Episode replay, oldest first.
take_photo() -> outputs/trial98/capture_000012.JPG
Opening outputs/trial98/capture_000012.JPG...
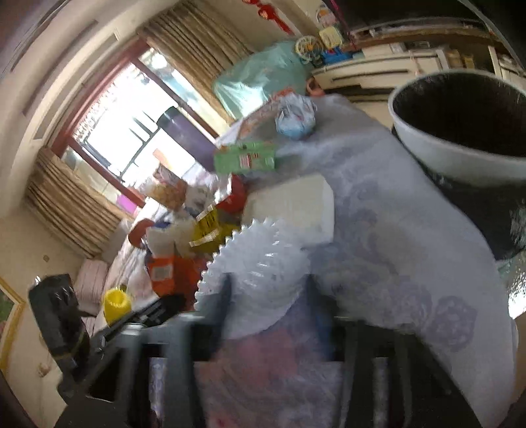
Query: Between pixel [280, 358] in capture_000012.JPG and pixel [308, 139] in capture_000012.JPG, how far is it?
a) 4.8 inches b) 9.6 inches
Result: b) 9.6 inches
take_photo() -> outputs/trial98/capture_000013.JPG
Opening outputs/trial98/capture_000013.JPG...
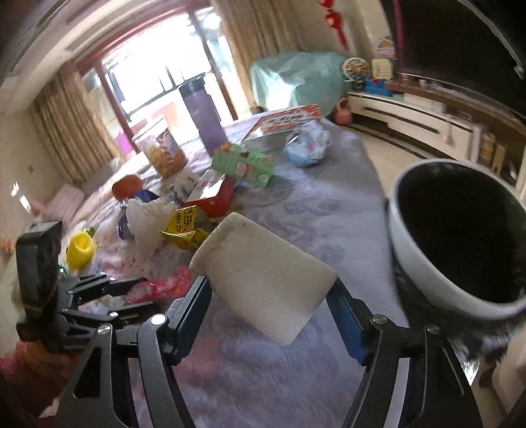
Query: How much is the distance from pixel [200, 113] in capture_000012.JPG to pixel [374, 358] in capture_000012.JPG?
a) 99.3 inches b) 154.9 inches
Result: a) 99.3 inches
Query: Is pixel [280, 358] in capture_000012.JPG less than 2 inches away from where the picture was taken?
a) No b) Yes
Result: a) No
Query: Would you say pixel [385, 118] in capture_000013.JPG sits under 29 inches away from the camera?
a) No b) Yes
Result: a) No
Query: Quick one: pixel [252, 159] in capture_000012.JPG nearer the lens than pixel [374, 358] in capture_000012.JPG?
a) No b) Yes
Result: a) No
